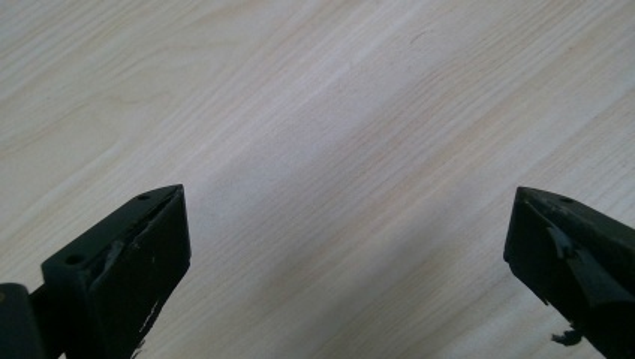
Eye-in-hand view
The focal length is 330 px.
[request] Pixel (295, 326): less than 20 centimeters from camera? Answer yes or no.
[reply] yes
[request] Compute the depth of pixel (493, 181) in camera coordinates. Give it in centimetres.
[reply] 13.0 centimeters
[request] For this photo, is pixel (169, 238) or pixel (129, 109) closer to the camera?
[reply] pixel (169, 238)
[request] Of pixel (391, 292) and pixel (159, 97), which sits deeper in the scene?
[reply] pixel (159, 97)
